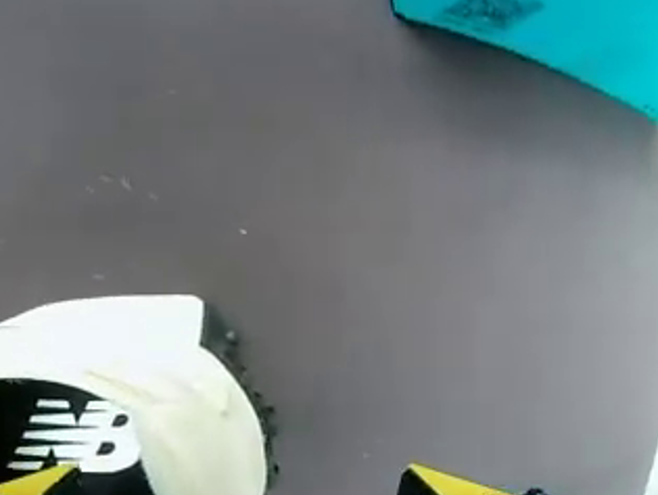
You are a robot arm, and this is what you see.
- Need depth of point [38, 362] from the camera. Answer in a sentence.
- Measured from the camera, point [38, 362] is 9 centimeters away.
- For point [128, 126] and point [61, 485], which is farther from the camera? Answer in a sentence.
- Measured from the camera, the farther of point [128, 126] and point [61, 485] is point [128, 126].
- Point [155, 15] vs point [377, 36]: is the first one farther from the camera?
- no
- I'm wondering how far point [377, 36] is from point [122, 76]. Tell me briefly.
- Straight-line distance, point [122, 76] to point [377, 36]: 13 centimeters.
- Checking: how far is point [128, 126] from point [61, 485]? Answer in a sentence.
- Point [61, 485] lies at a distance from point [128, 126] of about 15 centimeters.
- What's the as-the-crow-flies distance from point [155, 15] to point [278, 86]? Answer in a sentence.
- The distance of point [155, 15] from point [278, 86] is about 7 centimeters.
